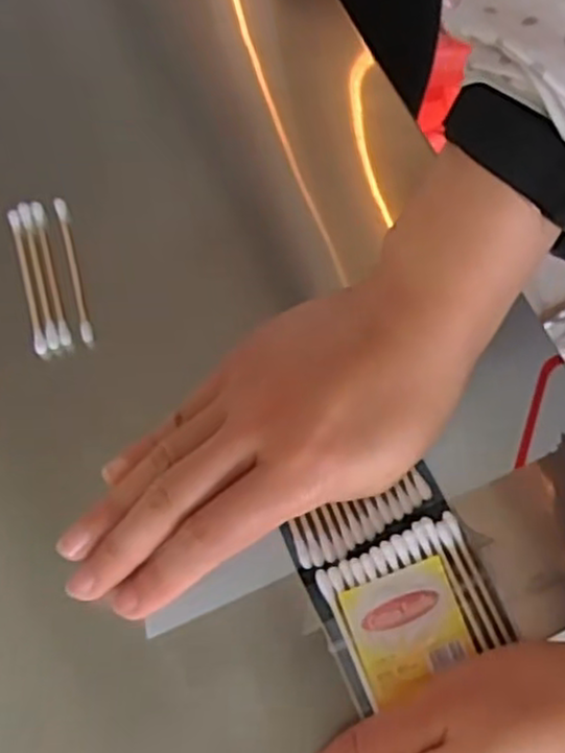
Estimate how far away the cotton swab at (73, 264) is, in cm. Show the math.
Edge pixels: (59, 198), (89, 348)
Physical span ≈ 6.6 cm
Span in the image = √((89 − 59)² + (348 − 198)²) = 153 px
Focal length ≈ 750 px
Depth = focal length × physical span ÷ span in the image = 750 × 6.6 ÷ 153 = 32.4 cm
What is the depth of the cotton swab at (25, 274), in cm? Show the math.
Edge pixels: (11, 210), (42, 358)
Physical span ≈ 6.4 cm
Span in the image = √((42 − 11)² + (358 − 210)²) = 151 px
Depth = focal length × physical span ÷ span in the image = 750 × 6.4 ÷ 151 = 31.8 cm
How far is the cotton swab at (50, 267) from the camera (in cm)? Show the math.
Edge pixels: (36, 202), (67, 350)
Physical span ≈ 6.5 cm
Span in the image = √((67 − 36)² + (350 − 202)²) = 151 px
Depth = focal length × physical span ÷ span in the image = 750 × 6.5 ÷ 151 = 32.3 cm
